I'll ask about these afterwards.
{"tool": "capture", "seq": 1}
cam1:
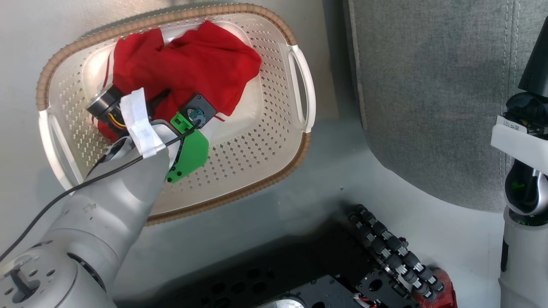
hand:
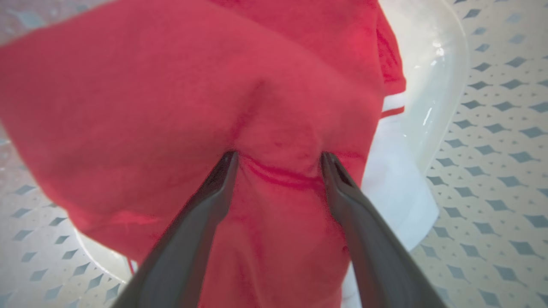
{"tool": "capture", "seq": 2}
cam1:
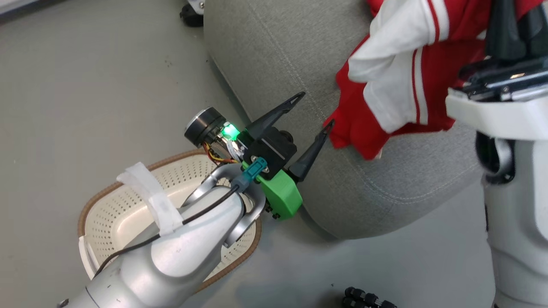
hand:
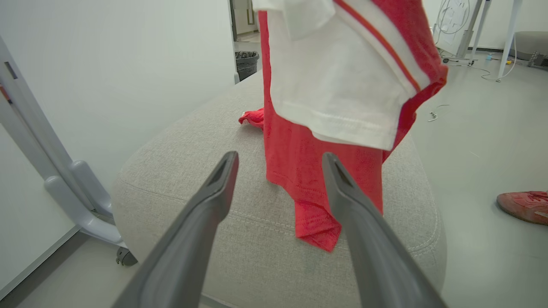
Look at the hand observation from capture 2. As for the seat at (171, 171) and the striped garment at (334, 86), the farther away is the seat.
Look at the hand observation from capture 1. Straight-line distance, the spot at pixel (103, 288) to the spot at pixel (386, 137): 0.193 m.
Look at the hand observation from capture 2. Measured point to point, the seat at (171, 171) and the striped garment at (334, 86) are 0.294 m apart.
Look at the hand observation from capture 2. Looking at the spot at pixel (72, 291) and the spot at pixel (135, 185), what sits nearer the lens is the spot at pixel (135, 185).
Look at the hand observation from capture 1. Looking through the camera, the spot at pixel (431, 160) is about 0.147 m away.
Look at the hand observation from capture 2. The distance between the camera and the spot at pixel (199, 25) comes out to 0.913 m.
